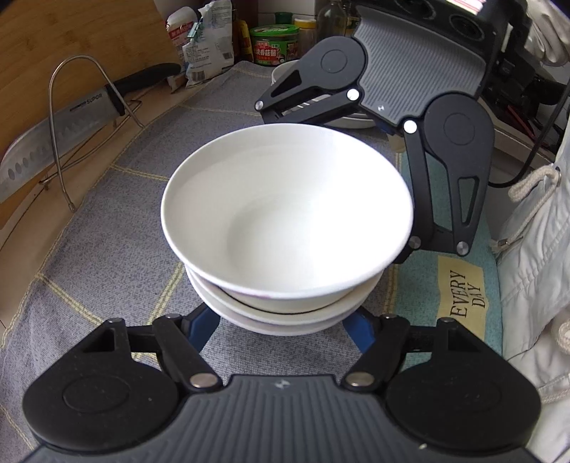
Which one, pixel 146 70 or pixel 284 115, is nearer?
pixel 284 115

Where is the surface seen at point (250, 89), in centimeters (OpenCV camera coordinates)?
(-5.2, -24.2, 38.0)

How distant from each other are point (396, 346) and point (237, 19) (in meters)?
0.572

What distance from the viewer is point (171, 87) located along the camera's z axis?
0.376 m

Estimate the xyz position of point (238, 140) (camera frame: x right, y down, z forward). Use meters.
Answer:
(-0.024, -0.054, 0.138)

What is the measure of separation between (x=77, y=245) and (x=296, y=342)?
218 mm

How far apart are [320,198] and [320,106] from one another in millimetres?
58

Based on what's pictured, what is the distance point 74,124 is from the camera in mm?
203

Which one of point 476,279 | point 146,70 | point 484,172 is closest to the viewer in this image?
point 484,172

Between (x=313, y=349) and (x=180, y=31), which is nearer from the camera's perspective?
(x=313, y=349)

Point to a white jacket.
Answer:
(534, 249)

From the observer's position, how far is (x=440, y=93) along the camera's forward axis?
0.108 m

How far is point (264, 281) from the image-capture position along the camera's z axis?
12.8 centimetres

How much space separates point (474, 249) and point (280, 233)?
19.8 cm

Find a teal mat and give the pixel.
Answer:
[463, 284]

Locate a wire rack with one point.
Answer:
(52, 126)

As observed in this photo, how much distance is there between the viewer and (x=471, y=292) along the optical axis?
186 millimetres

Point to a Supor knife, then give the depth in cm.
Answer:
[82,123], 21.2 cm

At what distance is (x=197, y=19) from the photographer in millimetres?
362

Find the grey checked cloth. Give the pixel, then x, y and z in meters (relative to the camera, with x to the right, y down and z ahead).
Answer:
[107,231], at (-0.163, -0.007, 0.209)

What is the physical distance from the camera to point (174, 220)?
0.109m

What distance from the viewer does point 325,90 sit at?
144 mm
